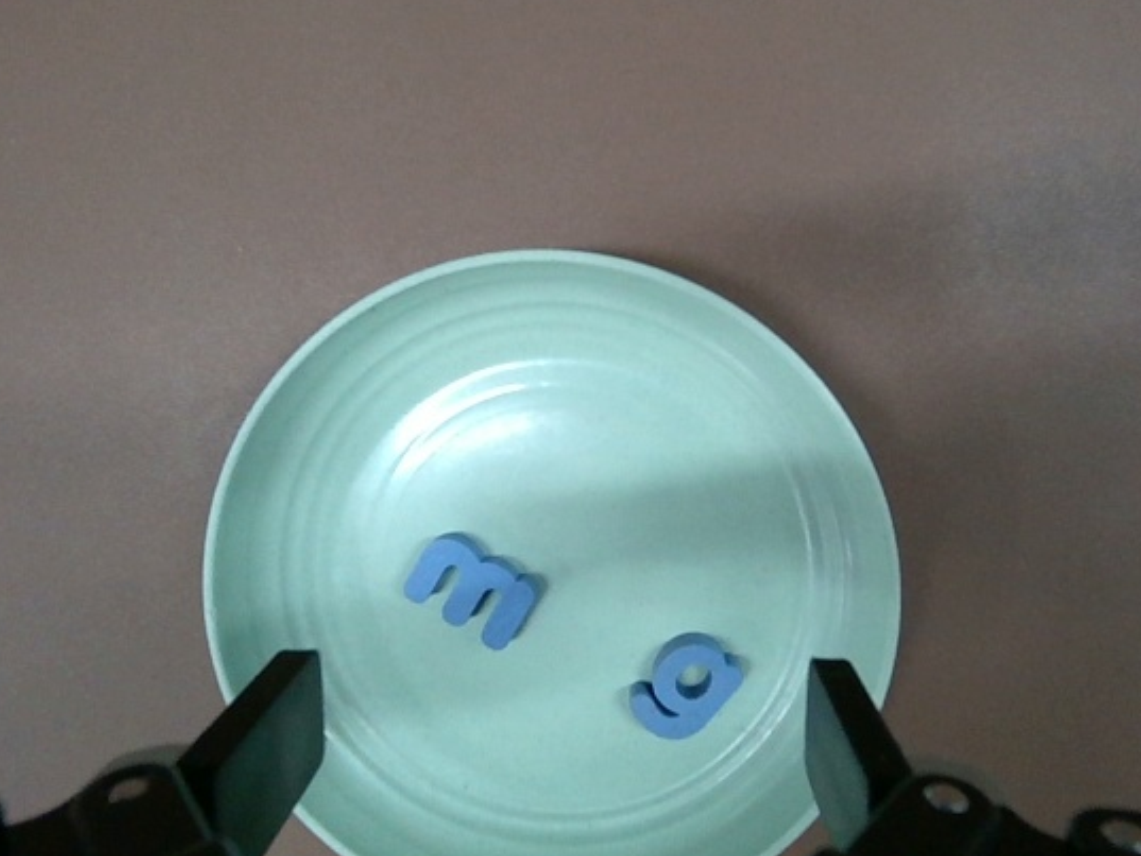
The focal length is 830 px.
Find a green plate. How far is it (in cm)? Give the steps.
Pixel: (570, 400)
Opposite edges: (202, 569), (899, 569)
Size in the image = 899 − 202 = 697 px
Physical size ≈ 19.8 cm
Distance from the camera = focal length × physical size / size in the image = 830 × 19.8 / 697 = 23.6 cm
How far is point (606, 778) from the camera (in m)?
0.259
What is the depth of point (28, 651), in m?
0.271
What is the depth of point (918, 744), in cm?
26.0
